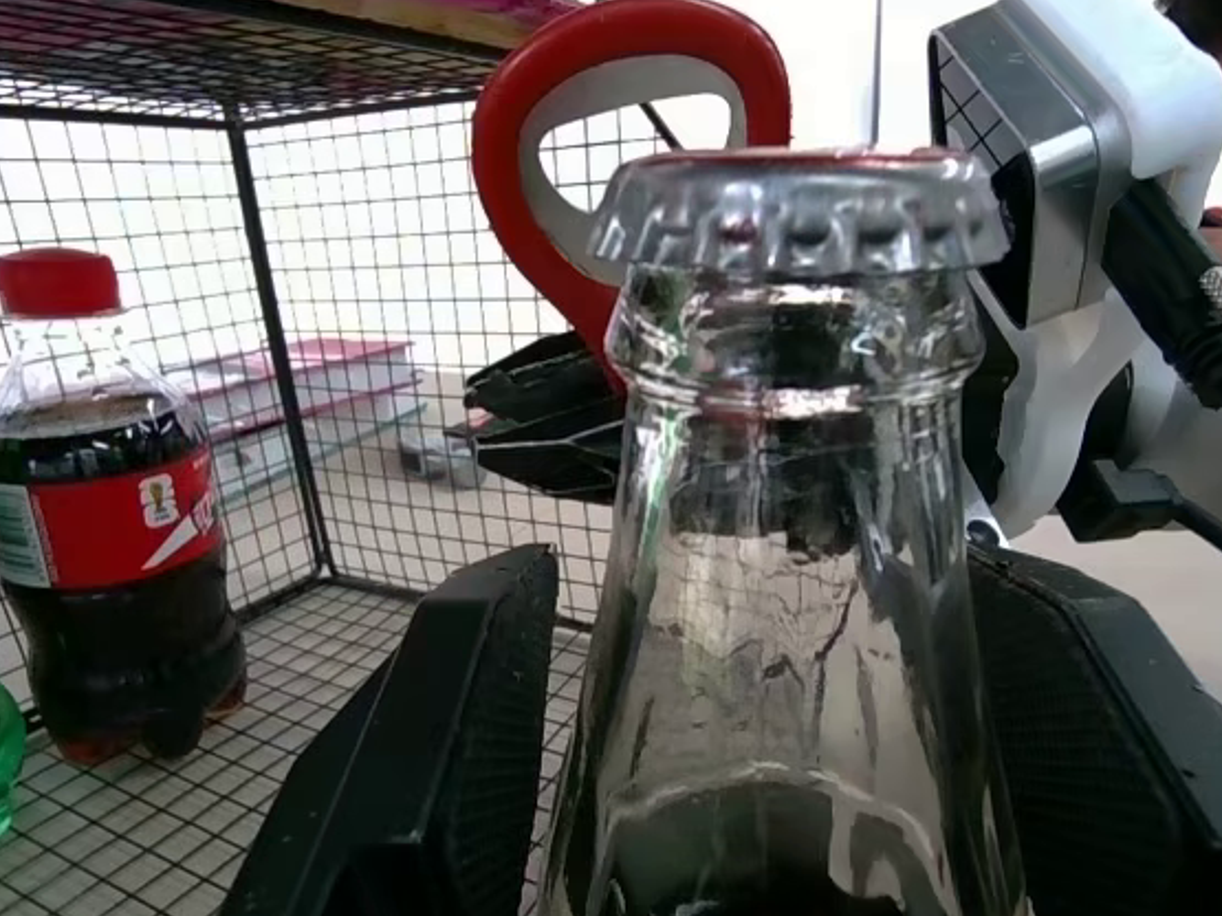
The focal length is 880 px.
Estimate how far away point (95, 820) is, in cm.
25.8
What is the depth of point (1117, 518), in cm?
18.7
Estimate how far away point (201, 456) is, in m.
0.287
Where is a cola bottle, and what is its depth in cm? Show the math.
Location: (89, 452)
Edges: (49, 250), (148, 747)
Size in the image = √((148 − 49)² + (747 − 250)²) = 507 px
Actual size ≈ 15.9 cm
Distance from the camera = focal length × actual size / size in the image = 880 × 15.9 / 507 = 27.6 cm
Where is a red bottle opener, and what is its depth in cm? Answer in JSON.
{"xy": [641, 47], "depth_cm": 11.0}
